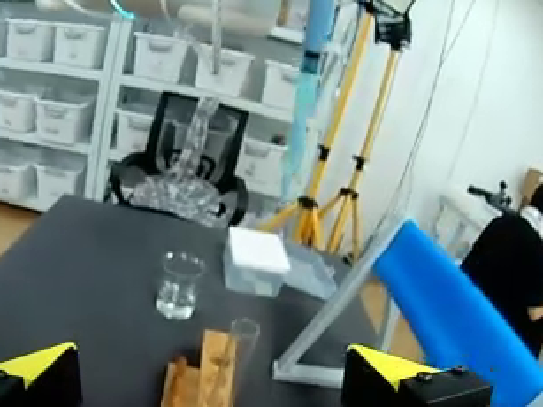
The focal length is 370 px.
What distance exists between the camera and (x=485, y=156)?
2.709 m

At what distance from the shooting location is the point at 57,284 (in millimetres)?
505

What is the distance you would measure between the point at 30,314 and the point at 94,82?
6.142ft

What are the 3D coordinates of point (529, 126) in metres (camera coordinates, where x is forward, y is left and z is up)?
(2.671, -2.308, 0.684)

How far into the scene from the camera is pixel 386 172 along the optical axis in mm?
2630

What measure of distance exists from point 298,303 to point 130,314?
12.07 inches

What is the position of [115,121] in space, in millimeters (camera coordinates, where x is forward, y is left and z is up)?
(1854, 826, 454)

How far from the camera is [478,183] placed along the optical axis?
2777 mm

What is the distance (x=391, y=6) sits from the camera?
5.316ft

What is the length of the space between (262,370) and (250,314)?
0.422 feet

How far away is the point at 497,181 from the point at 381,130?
126.5cm

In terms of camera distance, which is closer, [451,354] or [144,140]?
[451,354]

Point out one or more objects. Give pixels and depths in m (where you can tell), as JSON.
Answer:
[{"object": "beaker", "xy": [181, 285]}, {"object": "pipette", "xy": [322, 0], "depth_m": 0.140}]

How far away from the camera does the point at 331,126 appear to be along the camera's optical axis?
1.894 m

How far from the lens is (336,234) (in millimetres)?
2215

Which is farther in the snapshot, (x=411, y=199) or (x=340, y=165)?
(x=411, y=199)

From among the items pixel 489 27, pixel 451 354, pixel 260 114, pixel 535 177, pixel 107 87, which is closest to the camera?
pixel 451 354

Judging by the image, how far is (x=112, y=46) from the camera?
1.671 metres
